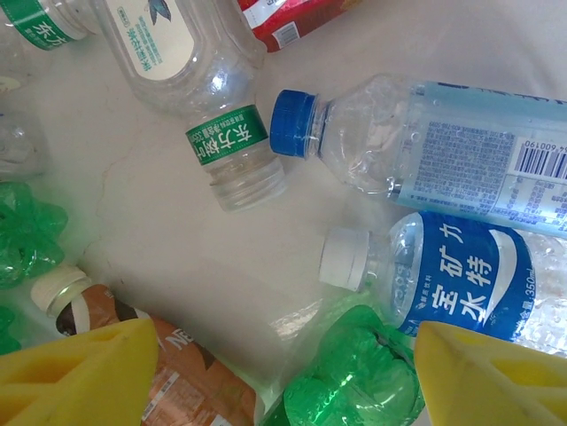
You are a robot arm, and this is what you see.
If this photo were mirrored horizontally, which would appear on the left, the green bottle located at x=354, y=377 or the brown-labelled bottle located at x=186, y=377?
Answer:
the green bottle
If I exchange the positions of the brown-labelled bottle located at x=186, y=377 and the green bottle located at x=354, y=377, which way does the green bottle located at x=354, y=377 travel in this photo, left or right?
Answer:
left
